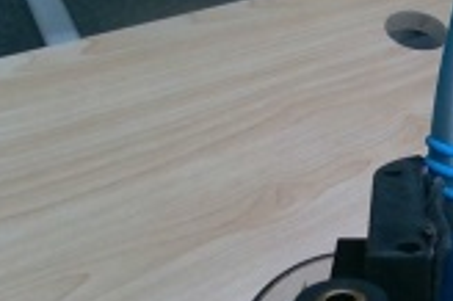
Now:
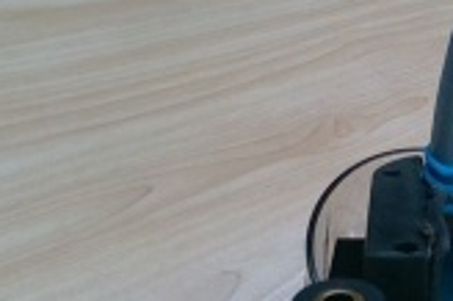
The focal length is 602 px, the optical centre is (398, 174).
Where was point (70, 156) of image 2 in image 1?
[2, 246]
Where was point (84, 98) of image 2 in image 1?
[17, 181]
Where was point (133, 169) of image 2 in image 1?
[69, 256]
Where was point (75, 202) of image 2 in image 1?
[7, 297]
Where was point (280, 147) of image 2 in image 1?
[220, 223]
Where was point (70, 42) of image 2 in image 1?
[2, 121]
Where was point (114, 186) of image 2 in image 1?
[48, 276]
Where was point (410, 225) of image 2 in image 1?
on the gripper
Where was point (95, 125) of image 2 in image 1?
[28, 210]
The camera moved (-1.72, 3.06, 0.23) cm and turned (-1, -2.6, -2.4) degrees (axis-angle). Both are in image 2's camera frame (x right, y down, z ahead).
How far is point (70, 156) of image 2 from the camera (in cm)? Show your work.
Same point in image 1: (2, 246)
Lens distortion: small
Without the rotation = (2, 246) rotated by (1, 2.6, 2.4) degrees = (38, 218)
Disparity in y = 218 - 156 = 62 px
Pixels from centre = 218 - 174 = 44 px
Depth = (focal length * move down - pixels from centre * move ahead) / disparity = (602 * 3.06 - 44 * 0.23) / 62 = (1842.12 - 10.12) / 62 = 1832 / 62 = 29.5 cm
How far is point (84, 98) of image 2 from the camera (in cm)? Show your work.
Same point in image 1: (17, 181)
Lens distortion: small
Without the rotation = (17, 181) rotated by (1, 2.6, 2.4) degrees = (54, 155)
Disparity in y = 155 - 98 = 57 px
Pixels from centre = 155 - 174 = -19 px
Depth = (focal length * move down - pixels from centre * move ahead) / disparity = (602 * 3.06 - (-19) * 0.23) / 57 = (1842.12 - (-4.37)) / 57 = 1846.49 / 57 = 32.4 cm
